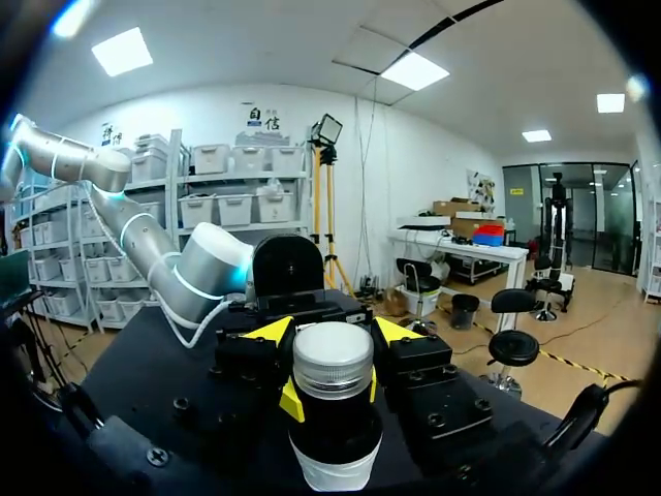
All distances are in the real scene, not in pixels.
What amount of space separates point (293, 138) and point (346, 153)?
1.984 ft

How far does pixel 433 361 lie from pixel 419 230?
2108 millimetres

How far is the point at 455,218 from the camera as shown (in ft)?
8.415

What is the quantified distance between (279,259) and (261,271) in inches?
0.73

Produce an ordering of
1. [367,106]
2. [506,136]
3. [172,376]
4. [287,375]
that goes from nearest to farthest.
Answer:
1. [287,375]
2. [172,376]
3. [367,106]
4. [506,136]

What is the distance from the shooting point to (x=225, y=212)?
145.0 cm

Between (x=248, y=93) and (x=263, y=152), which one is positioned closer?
(x=263, y=152)

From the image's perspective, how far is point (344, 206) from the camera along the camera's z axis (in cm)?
233.6

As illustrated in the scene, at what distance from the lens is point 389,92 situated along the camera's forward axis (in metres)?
2.078

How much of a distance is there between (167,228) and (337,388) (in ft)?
5.662

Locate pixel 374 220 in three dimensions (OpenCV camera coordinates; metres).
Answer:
(0.449, -0.300, 2.503)

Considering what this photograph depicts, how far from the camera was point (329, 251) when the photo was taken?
2.021 metres

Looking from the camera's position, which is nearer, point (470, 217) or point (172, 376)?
point (172, 376)

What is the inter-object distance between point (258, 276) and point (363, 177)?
237.1cm

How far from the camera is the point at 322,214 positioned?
216.8 cm

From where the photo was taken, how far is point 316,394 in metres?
0.075

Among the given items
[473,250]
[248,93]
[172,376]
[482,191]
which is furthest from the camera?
[482,191]

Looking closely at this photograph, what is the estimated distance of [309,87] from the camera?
2007 millimetres

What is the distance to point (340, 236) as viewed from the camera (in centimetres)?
236.2

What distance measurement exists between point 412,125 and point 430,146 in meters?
0.406

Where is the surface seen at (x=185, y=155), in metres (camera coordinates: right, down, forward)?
(-1.403, -0.846, 1.547)

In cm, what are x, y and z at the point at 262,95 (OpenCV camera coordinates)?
(-78.4, -161.9, 183.8)

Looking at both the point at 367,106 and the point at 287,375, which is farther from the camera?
the point at 367,106
